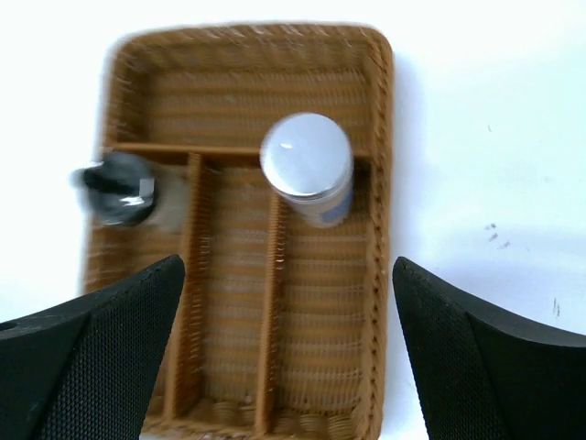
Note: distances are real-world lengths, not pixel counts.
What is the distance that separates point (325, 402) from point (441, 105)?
0.33 meters

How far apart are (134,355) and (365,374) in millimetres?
259

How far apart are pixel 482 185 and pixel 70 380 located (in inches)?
14.99

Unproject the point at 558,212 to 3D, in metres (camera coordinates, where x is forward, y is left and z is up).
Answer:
(0.355, -0.257, 0.005)

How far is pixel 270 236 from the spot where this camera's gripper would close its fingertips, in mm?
185

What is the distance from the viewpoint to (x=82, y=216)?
16.76 inches

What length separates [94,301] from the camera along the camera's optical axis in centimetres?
9.5

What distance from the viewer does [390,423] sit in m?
0.35

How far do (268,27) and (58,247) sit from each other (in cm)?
35.0

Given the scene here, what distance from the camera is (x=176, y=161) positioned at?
389mm

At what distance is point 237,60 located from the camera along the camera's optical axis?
39.3 cm

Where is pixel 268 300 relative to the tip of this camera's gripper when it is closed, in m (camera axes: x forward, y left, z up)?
(0.176, 0.023, -0.056)

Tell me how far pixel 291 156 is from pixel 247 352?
233 mm

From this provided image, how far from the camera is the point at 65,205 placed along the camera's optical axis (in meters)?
0.43

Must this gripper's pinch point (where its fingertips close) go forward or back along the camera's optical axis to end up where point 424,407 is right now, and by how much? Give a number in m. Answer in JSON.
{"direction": "back", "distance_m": 0.040}

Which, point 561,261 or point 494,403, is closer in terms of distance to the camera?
point 494,403

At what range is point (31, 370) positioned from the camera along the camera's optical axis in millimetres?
67

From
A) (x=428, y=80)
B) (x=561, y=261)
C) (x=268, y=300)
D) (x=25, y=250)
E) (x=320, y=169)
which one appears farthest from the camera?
(x=25, y=250)

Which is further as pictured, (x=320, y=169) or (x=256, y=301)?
(x=256, y=301)

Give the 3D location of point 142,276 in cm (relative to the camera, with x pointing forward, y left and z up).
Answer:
(11.6, 5.2, -1.9)

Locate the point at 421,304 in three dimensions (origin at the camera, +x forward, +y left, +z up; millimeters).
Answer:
(110, -37, -27)

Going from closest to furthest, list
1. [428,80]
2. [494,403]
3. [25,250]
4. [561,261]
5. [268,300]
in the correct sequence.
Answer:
1. [494,403]
2. [268,300]
3. [561,261]
4. [428,80]
5. [25,250]

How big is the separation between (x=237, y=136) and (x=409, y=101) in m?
0.19

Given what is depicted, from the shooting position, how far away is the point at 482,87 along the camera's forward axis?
379mm

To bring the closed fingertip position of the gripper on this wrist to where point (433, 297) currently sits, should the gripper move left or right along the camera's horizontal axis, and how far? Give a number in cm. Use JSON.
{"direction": "right", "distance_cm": 4.3}

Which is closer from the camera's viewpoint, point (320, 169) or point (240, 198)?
point (320, 169)

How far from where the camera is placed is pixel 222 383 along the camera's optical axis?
1.230 ft
